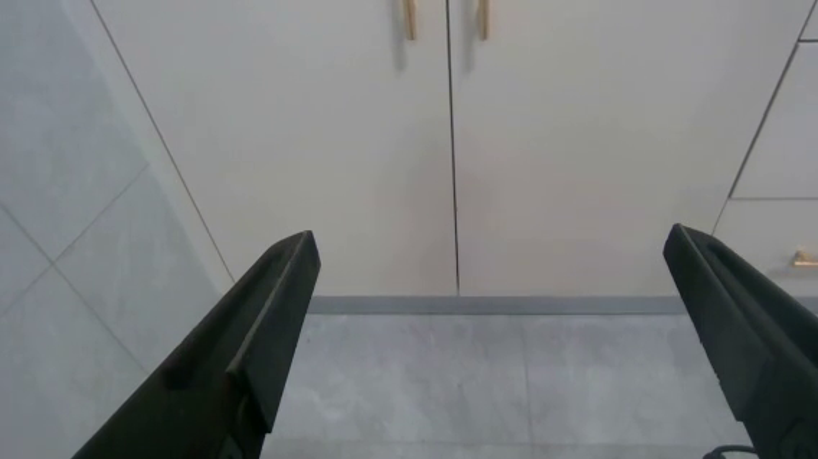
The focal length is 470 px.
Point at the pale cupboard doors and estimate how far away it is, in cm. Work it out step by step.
Location: (576, 130)
Opposite edges: (457, 148), (748, 148)
Span in the image = 748 − 457 = 291 px
Real span ≈ 40.8 cm
Depth = focal length × real span / span in the image = 470 × 40.8 / 291 = 65.9 cm
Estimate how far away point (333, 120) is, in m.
0.627
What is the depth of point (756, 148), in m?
0.650
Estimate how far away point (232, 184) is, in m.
0.702
